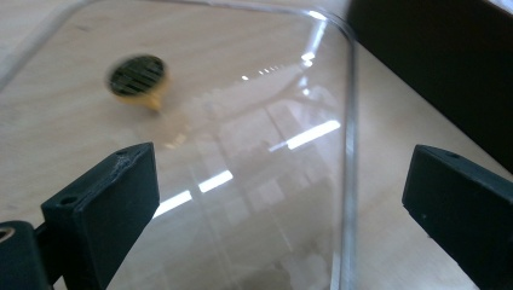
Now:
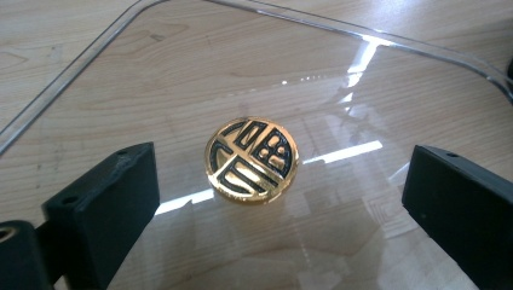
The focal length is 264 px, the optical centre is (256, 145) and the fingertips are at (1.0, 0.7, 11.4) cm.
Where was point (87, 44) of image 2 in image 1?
[22, 40]
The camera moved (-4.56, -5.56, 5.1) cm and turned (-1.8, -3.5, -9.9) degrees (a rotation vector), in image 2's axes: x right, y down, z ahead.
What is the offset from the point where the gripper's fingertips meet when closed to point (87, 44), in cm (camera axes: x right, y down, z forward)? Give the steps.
Same point in image 1: (22, 40)
Lens distortion: small
Corrected for the turn = (22, 40) rotated by (1.8, 3.5, 9.9) degrees = (67, -1)
Shift in y = -1 - 44 = -45 px
Pixels from centre = -1 - 145 = -146 px
Depth = (focal length * move down - pixels from centre * move ahead) / shift = (264 * (-5.56) - (-146) * 5.1) / (-45) = (-1467.84 - (-744.6)) / (-45) = -723.24 / (-45) = 16.1 cm
Right of the camera: about -10.4 cm
Down from the camera: about -6.3 cm
From the fingertips = (right, down, depth) - fingertips = (-10.4, -6.3, 16.1) - (1.0, 0.7, 11.4) = (-11.4, -7.0, 4.7) cm
Between the fingers? no
